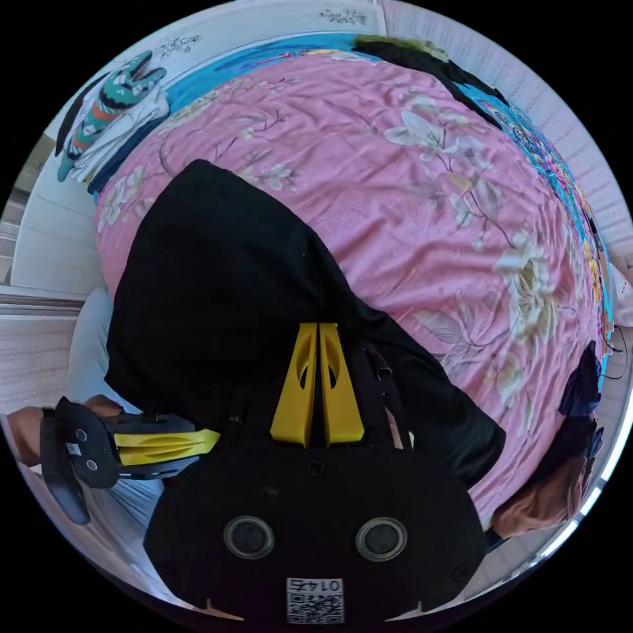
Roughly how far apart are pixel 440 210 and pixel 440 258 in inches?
2.41

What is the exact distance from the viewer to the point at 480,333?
148 mm

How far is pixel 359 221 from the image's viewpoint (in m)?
0.15

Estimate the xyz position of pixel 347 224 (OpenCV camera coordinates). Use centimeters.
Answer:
(2.7, -9.0, 15.4)

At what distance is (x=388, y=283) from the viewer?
154 mm

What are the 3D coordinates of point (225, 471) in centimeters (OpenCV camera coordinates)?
(-2.8, 4.5, 4.1)

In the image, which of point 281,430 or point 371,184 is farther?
point 371,184

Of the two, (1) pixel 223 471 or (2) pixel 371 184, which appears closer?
(1) pixel 223 471

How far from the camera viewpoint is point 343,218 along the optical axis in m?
0.15

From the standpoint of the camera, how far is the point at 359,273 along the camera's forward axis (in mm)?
154

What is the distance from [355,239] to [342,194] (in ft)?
0.17

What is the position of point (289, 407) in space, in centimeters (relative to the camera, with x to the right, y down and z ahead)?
(-1.1, 3.3, 6.7)

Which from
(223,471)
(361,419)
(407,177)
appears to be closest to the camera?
(223,471)

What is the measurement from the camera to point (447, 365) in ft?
0.49

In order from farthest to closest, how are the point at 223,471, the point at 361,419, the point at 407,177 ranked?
the point at 407,177 > the point at 361,419 > the point at 223,471

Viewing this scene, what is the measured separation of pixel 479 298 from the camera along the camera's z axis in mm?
151

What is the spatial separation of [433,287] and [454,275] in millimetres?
33

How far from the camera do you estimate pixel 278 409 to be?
0.216ft

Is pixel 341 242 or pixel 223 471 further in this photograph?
pixel 341 242

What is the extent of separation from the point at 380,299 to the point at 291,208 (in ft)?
0.39

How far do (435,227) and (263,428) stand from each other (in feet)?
0.72

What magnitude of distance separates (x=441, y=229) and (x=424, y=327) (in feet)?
0.35

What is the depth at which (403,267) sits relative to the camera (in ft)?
0.51
